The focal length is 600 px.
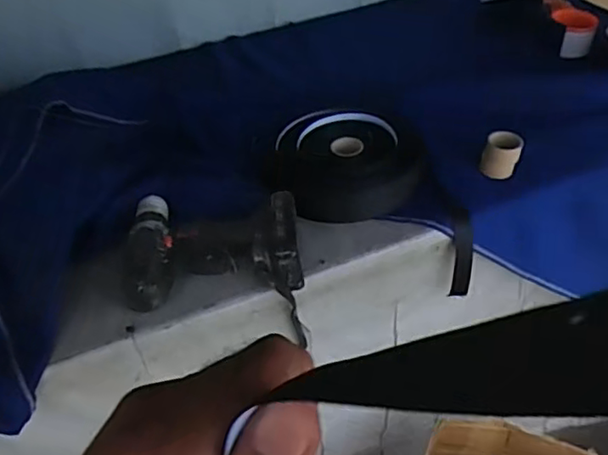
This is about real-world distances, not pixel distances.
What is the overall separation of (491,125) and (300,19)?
1.907 feet

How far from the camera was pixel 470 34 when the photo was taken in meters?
1.17

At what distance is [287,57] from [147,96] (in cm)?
37.0

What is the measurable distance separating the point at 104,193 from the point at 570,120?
0.66 m

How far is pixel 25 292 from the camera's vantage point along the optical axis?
694mm

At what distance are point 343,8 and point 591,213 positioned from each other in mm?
693

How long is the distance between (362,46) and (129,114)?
1.775 ft

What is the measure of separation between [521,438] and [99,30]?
3.484 ft

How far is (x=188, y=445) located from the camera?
0.17 meters

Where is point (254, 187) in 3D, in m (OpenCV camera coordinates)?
(-0.068, -0.055, 0.822)

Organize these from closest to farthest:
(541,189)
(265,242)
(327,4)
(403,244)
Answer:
(265,242) < (403,244) < (541,189) < (327,4)

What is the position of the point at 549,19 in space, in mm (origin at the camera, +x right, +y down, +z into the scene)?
(457, -386, 1119)

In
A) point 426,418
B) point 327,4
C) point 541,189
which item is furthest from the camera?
point 327,4

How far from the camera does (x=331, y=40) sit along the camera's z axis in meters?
1.23

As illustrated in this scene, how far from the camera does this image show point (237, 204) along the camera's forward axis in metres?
0.79

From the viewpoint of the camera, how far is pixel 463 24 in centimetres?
119.1

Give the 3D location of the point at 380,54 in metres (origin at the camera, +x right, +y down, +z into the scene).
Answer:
(0.149, -0.338, 1.177)

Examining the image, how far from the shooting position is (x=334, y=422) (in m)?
0.97

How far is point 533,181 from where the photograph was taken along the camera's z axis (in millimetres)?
866

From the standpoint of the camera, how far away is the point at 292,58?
45.92 inches

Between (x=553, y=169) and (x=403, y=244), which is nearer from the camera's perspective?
(x=403, y=244)

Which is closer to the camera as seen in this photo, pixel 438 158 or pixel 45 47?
pixel 438 158

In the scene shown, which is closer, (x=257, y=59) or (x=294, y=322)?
(x=294, y=322)
